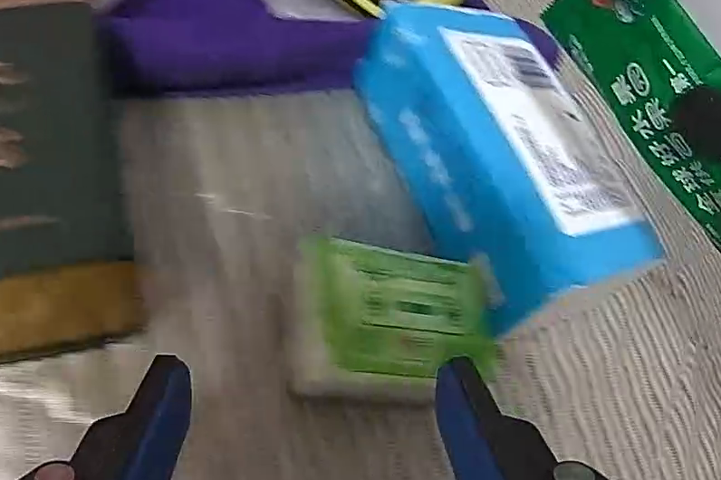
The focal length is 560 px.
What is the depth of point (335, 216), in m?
0.24
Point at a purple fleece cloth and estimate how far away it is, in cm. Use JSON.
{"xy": [215, 33], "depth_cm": 23.2}
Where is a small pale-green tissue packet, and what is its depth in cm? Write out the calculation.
Location: (387, 314)
Edge pixels: (388, 401), (401, 252)
Size in the image = sqrt((401 - 388)^2 + (401 - 252)^2) = 150 px
True size: about 5.5 cm
Distance from the camera = focal length * true size / size in the image = 560 * 5.5 / 150 = 20.5 cm
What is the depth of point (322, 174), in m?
0.26
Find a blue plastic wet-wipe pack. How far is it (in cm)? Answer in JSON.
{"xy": [495, 151], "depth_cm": 21.2}
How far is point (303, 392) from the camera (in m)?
0.19
